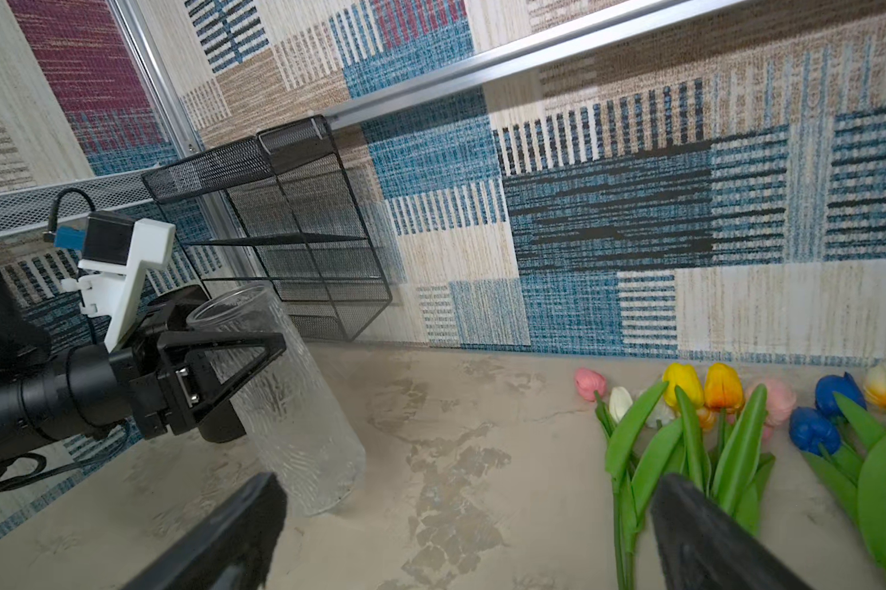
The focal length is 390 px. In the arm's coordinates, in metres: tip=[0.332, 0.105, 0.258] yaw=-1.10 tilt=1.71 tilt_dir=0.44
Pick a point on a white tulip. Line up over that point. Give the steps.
White tulip: at (621, 396)
Going straight down, the gripper lands: below the picture
Gap right in the picture: about 0.125 m
Gap up in the picture: about 0.280 m
Picture right, in the arm's axes = (cos(yaw), sin(yaw)) = (cos(-1.10), sin(-1.10)) = (0.454, -0.891)
Picture up, in the arm's axes = (-sin(yaw), cos(yaw)) = (0.891, 0.454)
Move = gap right * picture right + gap up * picture up = 0.125 * (0.454, -0.891) + 0.280 * (0.891, 0.454) = (0.306, 0.016) m
Goal = tip + move = (0.332, 0.105) + (0.306, 0.016) = (0.638, 0.121) m
Distance to move = sqrt(0.306^2 + 0.016^2) = 0.306 m
Lined up before the move (within 0.02 m)? 0.306 >= 0.02, so no
